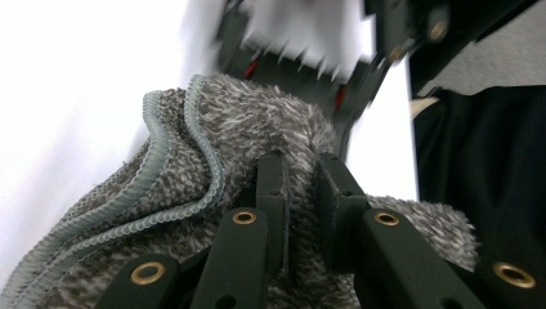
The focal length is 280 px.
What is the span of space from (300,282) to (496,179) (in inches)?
9.79

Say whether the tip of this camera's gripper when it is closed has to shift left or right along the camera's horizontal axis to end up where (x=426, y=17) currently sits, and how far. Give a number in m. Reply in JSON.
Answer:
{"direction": "right", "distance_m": 0.063}

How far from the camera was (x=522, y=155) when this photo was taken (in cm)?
25.4

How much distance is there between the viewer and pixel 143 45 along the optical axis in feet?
0.52

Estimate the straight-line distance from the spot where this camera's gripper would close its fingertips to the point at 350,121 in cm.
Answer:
5.5

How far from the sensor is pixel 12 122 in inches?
5.16

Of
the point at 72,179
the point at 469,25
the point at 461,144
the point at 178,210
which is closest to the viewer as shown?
the point at 178,210

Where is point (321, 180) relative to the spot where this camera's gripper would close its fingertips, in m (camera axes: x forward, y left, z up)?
(-0.023, -0.006, -0.001)

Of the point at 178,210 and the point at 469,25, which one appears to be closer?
the point at 178,210

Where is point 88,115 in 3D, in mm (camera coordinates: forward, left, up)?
(141, 94, 20)

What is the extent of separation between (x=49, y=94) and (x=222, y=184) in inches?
4.42

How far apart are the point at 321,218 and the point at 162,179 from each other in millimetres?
52

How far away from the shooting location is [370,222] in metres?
0.07

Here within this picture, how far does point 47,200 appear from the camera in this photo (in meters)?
0.12

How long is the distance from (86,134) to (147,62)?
0.05 meters

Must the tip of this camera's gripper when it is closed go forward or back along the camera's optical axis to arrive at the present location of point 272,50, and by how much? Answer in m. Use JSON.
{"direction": "forward", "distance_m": 0.030}

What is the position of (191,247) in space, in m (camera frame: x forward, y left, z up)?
(0.091, 0.027, -0.030)

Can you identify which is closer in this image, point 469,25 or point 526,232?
point 526,232

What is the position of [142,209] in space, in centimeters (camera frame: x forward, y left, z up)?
(9.0, 4.2, -1.8)

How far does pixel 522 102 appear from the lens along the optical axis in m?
0.29

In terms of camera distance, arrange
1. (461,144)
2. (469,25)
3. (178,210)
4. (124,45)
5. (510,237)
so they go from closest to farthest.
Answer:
(178,210)
(124,45)
(510,237)
(461,144)
(469,25)

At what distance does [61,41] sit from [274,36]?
0.12m

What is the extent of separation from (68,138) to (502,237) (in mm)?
308

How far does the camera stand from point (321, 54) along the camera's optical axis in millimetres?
188

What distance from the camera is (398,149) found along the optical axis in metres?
0.18

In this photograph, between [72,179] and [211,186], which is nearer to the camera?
[211,186]

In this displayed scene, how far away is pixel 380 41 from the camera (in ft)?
0.45
